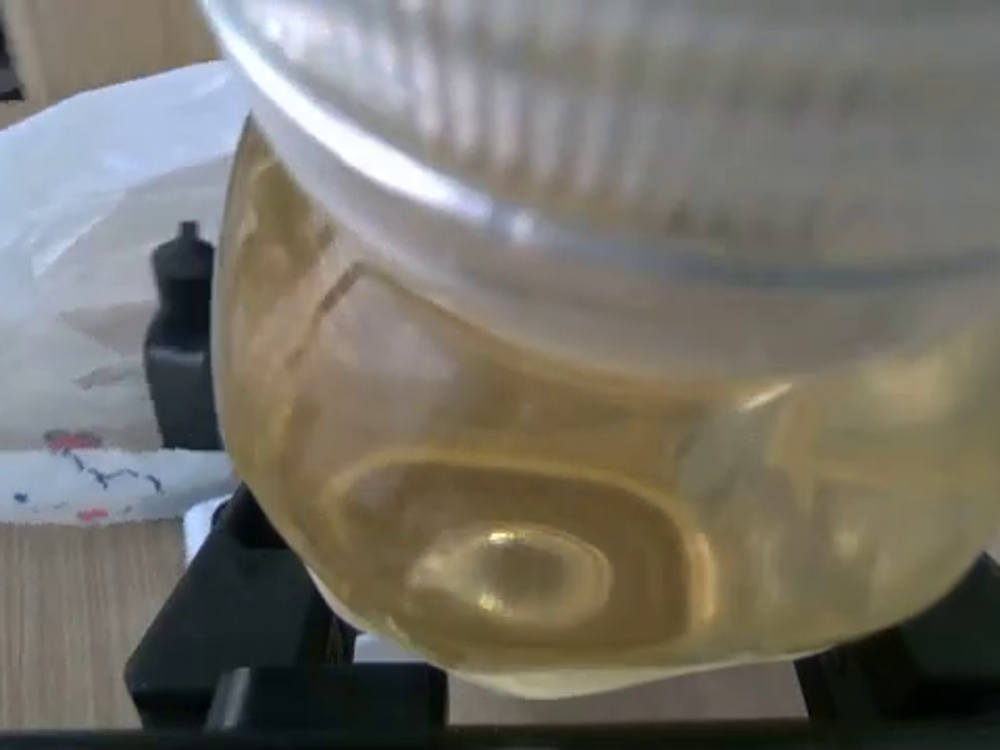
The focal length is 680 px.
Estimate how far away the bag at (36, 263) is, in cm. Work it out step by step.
Actual size ≈ 20.1 cm
Endpoints: (36, 115), (36, 521)
Size in the image = 521 - 115 = 406 px
Depth = focal length · actual size / size in the image = 680 · 20.1 / 406 = 33.7 cm
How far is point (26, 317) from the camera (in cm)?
41.0
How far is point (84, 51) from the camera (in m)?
0.657
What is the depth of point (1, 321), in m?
0.386
